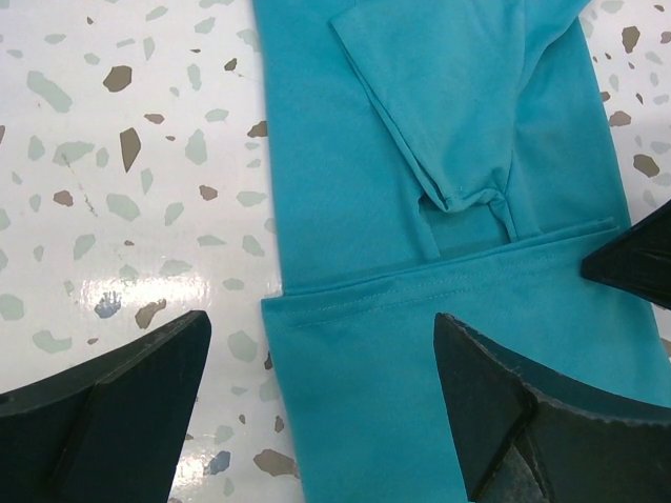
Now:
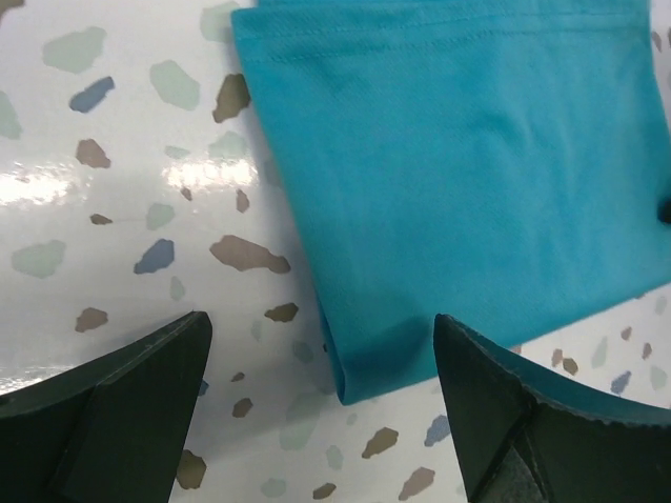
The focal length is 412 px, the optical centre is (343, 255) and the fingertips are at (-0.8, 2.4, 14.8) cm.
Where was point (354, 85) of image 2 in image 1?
[345, 338]
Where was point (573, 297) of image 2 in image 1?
out of view
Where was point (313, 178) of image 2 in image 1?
[313, 410]
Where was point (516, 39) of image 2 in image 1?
[480, 294]
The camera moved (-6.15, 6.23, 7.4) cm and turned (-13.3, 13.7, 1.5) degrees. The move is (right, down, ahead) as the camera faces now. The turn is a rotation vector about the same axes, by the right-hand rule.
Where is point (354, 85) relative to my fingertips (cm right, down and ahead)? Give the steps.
Match in image 1: (345, 338)
Lens distortion: small
Corrected for the turn = (345, 338) rotated by (13.3, -13.7, -1.5) degrees = (246, 243)
Parallax in y = 243 − 85 = 158 px
Pixels from centre = 243 − 255 = -12 px
Depth = (focal length × move down − pixels from centre × move ahead) / parallax = (412 × 6.23 − (-12) × 7.4) / 158 = (2566.76 − (-88.8)) / 158 = 2655.56 / 158 = 16.8 cm
Right of the camera = (x − centre x) × depth / focal length = (354 − 343) × 16.8 / 412 = 0.4 cm
Down from the camera = (y − centre y) × depth / focal length = (85 − 255) × 16.8 / 412 = -6.9 cm
From the fingertips = (right, down, depth) − fingertips = (0.4, -6.9, 16.8) − (-0.8, 2.4, 14.8) = (1.2, -9.3, 2.0) cm
Is that point where the fingertips would close? no
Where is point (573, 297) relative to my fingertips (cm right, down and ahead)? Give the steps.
Match in image 1: out of view, so can't triangulate
Estimated depth ≈ 20.1 cm
Right of the camera ≈ 11.4 cm
Down from the camera ≈ 2.1 cm
From the fingertips = (right, down, depth) − fingertips = (11.4, 2.1, 20.1) − (-0.8, 2.4, 14.8) = (12.2, -0.3, 5.3) cm
Is that point where the fingertips would close? no
